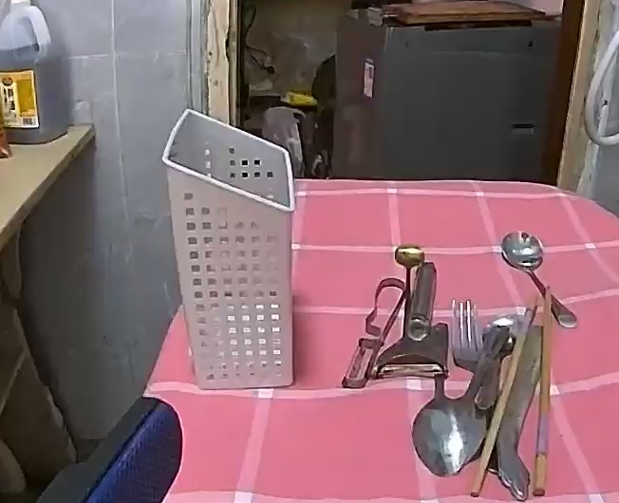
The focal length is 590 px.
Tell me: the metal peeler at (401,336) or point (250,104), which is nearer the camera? I'd say the metal peeler at (401,336).
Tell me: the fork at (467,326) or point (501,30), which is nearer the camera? I'd say the fork at (467,326).
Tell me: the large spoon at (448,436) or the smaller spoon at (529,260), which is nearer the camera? I'd say the large spoon.
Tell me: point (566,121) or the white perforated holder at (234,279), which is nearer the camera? I'd say the white perforated holder at (234,279).
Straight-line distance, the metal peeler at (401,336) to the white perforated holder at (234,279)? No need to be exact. 0.16 m
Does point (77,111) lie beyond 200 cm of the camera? nope
